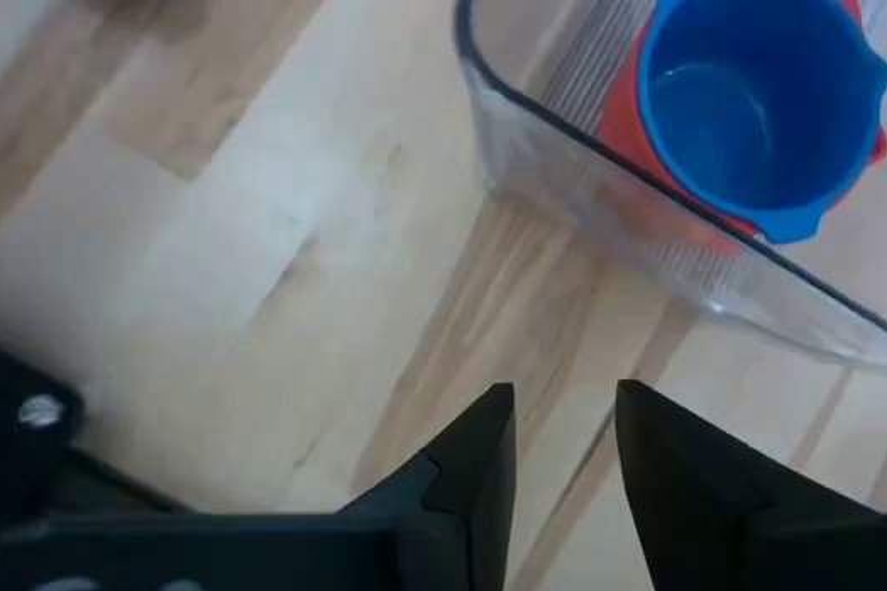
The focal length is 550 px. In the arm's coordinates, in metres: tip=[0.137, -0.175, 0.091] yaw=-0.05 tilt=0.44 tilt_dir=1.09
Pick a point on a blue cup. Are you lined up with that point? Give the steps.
Blue cup: pixel (750, 115)
Going straight down, the gripper lands at: (491, 372)
Offset right in the image ~ 0.102 m
Offset up in the image ~ 0.100 m
Image right, in the arm's axes = (cos(yaw), sin(yaw)) = (cos(-0.05), sin(-0.05)) = (0.999, -0.050)
Image up, in the arm's axes = (-sin(yaw), cos(yaw)) = (0.050, 0.999)
Move = offset right * image right + offset up * image up = 0.102 * (0.999, -0.050) + 0.100 * (0.050, 0.999) = (0.107, 0.095) m
Target = tip + move = (0.137, -0.175) + (0.107, 0.095) = (0.244, -0.080) m
Length of the move = sqrt(0.107**2 + 0.095**2) = 0.143 m
Lined up (within 0.02 m)? 0.143 >= 0.02, so no
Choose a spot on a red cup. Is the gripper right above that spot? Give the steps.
Red cup: pixel (620, 117)
Going straight down, the gripper lands at: (491, 372)
Offset right in the image ~ 0.041 m
Offset up in the image ~ 0.089 m
Image right, in the arm's axes = (cos(yaw), sin(yaw)) = (cos(-0.05), sin(-0.05)) = (0.999, -0.050)
Image up, in the arm's axes = (-sin(yaw), cos(yaw)) = (0.050, 0.999)
Move = offset right * image right + offset up * image up = 0.041 * (0.999, -0.050) + 0.089 * (0.050, 0.999) = (0.045, 0.087) m
Target = tip + move = (0.137, -0.175) + (0.045, 0.087) = (0.182, -0.088) m
Length of the move = sqrt(0.045**2 + 0.087**2) = 0.098 m
Lined up (within 0.02 m)? 0.098 >= 0.02, so no
